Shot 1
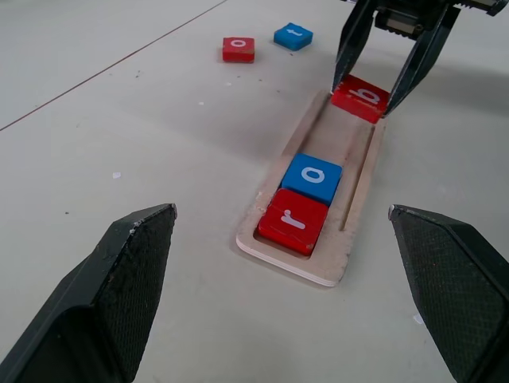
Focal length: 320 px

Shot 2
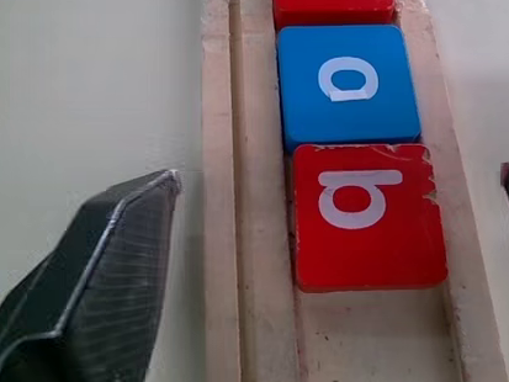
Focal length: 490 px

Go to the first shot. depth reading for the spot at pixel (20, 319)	13.7 centimetres
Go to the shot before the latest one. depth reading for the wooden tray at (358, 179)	20.5 centimetres
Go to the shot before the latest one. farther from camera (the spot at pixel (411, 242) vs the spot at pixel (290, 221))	the spot at pixel (290, 221)
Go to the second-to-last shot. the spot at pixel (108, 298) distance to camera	6.1 centimetres
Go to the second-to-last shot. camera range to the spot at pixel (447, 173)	21.7 centimetres
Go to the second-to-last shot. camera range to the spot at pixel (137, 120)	23.3 centimetres
